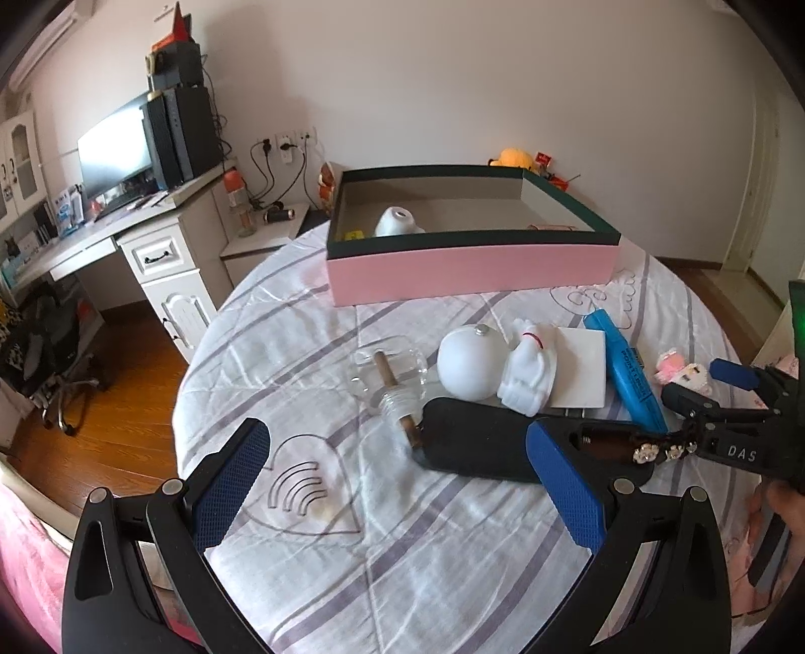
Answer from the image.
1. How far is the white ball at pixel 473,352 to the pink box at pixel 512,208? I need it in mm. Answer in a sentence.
The estimated distance from the pink box at pixel 512,208 to the white ball at pixel 473,352 is 340 mm.
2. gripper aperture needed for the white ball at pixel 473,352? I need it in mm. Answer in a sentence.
The white ball at pixel 473,352 is roughly 36 mm across.
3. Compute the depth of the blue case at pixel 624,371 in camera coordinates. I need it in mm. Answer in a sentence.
Looking through the camera, the blue case at pixel 624,371 is about 160 mm away.
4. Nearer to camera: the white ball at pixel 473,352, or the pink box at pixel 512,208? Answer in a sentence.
Weighing the white ball at pixel 473,352 against the pink box at pixel 512,208 for camera distance, the nearer is the white ball.
